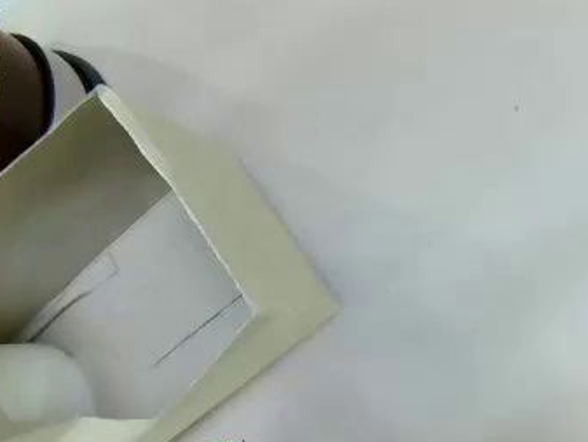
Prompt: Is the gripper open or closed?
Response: Can't tell from this view.

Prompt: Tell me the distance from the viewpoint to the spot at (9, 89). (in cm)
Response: 23.5

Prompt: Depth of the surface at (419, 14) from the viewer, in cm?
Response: 25.4

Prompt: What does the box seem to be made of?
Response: It seems to be made of thin cardboard or stiff paper.

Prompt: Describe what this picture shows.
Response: A pale, open-topped box sits on a plain white surface, with a smooth white rounded shape at the lower left and a dark object beside black and white bands at the upper left.

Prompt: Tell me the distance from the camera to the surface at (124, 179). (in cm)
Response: 24.0

